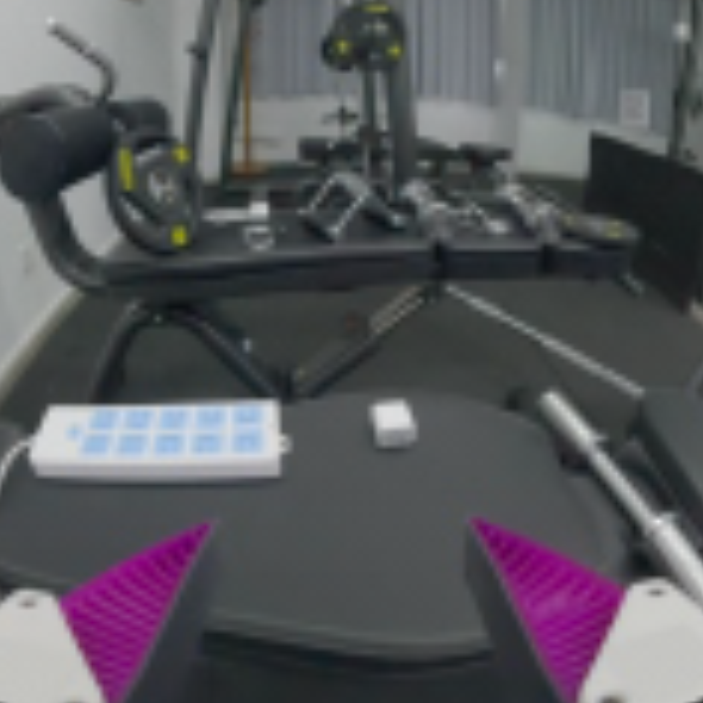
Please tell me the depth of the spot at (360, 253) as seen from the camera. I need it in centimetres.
97.2
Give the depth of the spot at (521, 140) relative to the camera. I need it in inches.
176.8
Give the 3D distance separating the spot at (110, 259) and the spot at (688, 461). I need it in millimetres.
1075
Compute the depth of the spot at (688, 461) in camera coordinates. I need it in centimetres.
56.7
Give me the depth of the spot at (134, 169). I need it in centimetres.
85.9
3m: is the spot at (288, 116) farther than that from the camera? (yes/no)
yes
